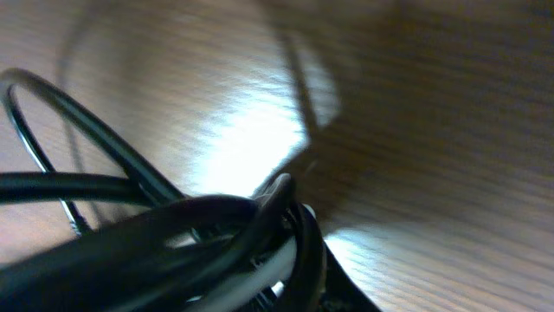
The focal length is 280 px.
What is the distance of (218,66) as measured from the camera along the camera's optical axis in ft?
0.30

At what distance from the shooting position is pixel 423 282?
9.6 cm

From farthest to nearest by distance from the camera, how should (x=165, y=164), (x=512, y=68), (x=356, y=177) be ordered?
(x=165, y=164)
(x=356, y=177)
(x=512, y=68)

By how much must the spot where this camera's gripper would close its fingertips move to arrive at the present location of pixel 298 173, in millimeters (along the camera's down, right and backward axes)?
(-28, 8, -2)

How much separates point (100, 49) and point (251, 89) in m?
0.06

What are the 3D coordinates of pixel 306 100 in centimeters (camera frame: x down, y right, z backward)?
(-1.7, 1.0, -8.7)

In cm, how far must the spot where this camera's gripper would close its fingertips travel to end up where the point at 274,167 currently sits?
3.1

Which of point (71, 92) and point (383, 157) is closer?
point (383, 157)

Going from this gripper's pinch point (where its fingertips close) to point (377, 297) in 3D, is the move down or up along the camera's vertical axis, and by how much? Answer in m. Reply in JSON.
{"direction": "down", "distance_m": 0.018}

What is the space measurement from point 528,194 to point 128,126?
5.35 inches

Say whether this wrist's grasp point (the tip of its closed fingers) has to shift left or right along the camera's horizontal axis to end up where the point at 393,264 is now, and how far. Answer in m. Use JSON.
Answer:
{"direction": "right", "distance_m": 0.041}

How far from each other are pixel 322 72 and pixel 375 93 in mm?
16

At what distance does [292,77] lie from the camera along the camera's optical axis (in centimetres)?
8.7

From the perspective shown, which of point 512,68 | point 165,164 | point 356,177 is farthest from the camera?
point 165,164

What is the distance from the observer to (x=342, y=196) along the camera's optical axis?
9.4cm

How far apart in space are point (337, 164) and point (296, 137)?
0.052 feet

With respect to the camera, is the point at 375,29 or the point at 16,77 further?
the point at 16,77

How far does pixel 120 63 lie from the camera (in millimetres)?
104

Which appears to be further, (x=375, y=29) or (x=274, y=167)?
(x=274, y=167)

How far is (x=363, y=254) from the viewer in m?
0.10

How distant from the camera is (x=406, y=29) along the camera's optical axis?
73mm

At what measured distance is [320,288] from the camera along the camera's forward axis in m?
0.06

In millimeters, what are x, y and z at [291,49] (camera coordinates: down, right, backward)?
(-31, 5, -84)

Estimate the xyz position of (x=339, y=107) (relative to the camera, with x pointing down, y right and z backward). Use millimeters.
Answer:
(-14, 20, -85)

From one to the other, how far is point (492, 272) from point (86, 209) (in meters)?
0.17

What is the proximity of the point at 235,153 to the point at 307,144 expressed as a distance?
2.7 cm

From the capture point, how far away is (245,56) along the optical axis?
0.09 metres
